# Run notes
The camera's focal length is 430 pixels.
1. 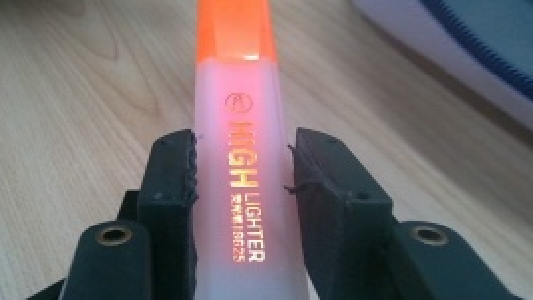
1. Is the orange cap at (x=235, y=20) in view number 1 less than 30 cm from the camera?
yes
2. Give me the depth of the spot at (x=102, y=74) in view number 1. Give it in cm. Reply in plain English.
I'd say 18 cm.
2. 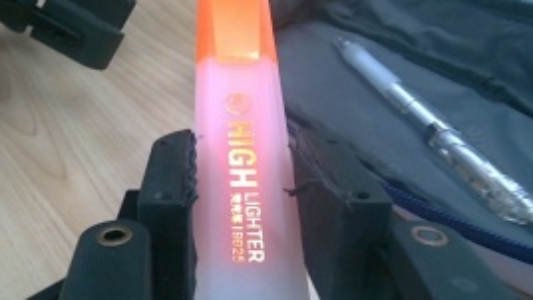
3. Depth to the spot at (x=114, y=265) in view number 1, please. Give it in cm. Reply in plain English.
It's roughly 6 cm from the lens.
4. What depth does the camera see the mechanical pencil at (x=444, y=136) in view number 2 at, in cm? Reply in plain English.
Somewhere near 21 cm.
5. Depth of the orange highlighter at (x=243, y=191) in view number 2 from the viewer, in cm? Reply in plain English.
9 cm from the camera.
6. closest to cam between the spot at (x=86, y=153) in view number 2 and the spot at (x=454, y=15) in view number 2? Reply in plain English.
Looks like the spot at (x=86, y=153) in view number 2.
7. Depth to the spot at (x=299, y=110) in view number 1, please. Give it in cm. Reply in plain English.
About 17 cm.
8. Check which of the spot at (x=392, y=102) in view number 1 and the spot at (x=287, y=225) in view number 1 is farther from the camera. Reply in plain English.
The spot at (x=392, y=102) in view number 1 is more distant.
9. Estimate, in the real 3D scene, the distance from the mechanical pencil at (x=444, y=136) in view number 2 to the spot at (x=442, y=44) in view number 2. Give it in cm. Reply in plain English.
I get 7 cm.
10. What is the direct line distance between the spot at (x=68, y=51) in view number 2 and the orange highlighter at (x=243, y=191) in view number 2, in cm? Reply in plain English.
15 cm or so.
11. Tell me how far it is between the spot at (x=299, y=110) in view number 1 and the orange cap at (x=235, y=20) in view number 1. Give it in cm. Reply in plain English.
Best guess: 5 cm.
